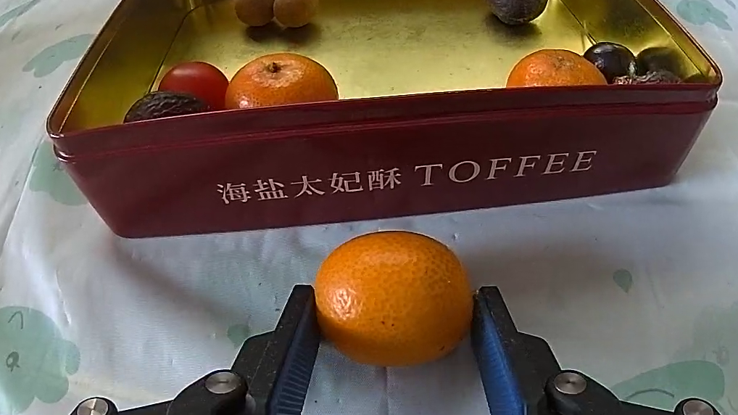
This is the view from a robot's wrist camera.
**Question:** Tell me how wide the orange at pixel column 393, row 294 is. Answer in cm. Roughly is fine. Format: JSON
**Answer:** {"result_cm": 4}

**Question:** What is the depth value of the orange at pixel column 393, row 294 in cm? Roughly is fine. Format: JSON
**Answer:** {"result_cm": 10}

